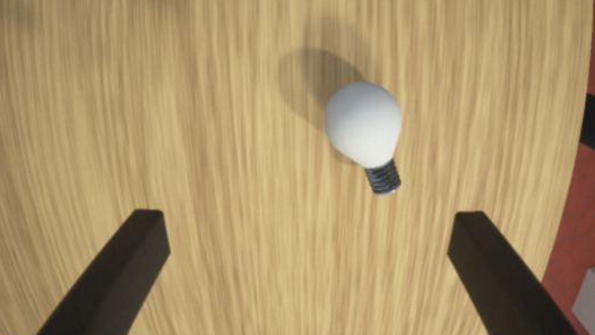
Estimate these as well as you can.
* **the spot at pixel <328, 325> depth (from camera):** 0.256 meters.
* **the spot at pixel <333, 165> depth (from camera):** 0.214 meters.
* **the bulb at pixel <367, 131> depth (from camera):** 0.167 meters.
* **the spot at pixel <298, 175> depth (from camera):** 0.217 meters.
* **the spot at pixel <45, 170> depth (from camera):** 0.221 meters.
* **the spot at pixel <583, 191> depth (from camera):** 1.168 meters.
